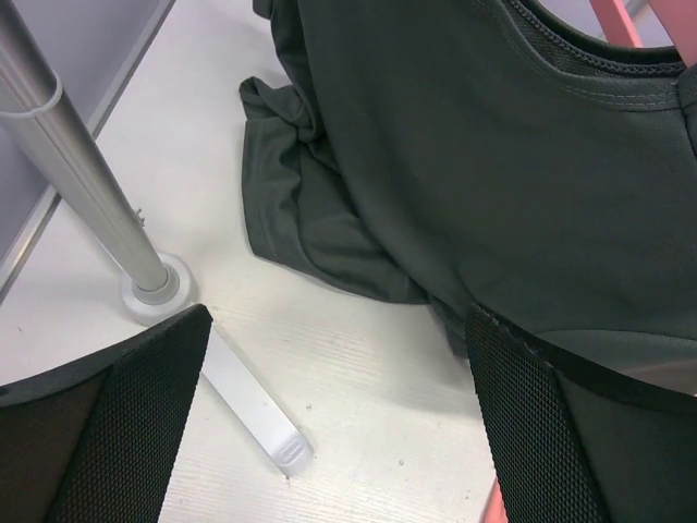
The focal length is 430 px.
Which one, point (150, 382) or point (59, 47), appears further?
point (59, 47)

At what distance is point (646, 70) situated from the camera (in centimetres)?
17.0

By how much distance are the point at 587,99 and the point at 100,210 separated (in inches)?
9.45

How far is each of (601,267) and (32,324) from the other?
41.6cm

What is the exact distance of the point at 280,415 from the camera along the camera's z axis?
33.8 cm

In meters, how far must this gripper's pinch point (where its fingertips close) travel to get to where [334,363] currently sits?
0.240

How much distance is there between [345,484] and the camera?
0.350 meters

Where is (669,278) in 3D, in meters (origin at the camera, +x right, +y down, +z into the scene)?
(0.154, 0.007, 0.205)

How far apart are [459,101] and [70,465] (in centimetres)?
24.5

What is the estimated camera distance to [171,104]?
0.429 meters

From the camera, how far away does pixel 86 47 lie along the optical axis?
0.410 meters

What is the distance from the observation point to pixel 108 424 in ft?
0.292

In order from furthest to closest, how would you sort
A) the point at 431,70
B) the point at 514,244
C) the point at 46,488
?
the point at 514,244 → the point at 431,70 → the point at 46,488

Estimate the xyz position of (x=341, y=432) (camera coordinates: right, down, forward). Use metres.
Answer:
(-0.012, 0.143, 0.362)

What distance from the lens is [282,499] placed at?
0.337 m

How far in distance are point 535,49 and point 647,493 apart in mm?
187

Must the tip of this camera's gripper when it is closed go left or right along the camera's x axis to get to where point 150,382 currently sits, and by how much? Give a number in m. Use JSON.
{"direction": "left", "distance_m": 0.044}

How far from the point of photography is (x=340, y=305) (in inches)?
15.63

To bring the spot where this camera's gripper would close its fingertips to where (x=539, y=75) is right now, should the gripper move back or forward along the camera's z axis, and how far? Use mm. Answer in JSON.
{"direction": "forward", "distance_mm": 42}

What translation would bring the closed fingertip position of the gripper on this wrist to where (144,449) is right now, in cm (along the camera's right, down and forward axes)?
(-4.4, 2.2, -4.4)

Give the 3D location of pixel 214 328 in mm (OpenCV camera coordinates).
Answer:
(-117, 53, 350)

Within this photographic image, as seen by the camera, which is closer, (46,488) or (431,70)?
(46,488)

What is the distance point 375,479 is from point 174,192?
0.315 m

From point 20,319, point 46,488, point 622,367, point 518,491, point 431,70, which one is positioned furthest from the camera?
point 20,319

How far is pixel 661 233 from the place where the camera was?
7.90 inches

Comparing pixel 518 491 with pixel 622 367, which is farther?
pixel 622 367

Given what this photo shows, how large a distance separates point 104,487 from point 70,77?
1.486 ft
